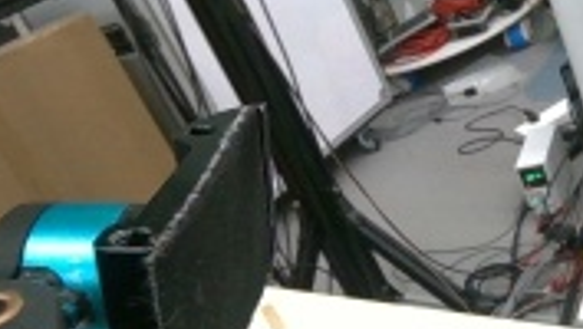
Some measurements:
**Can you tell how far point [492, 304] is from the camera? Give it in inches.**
Roughly 61.0in

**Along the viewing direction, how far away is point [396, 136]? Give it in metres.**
Roughly 2.632m

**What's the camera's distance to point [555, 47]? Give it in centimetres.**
Roughly 263.4cm

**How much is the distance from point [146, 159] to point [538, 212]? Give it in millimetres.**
Roughly 1151mm

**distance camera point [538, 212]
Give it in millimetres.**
Roughly 1710mm

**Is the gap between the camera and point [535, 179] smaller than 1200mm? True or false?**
False

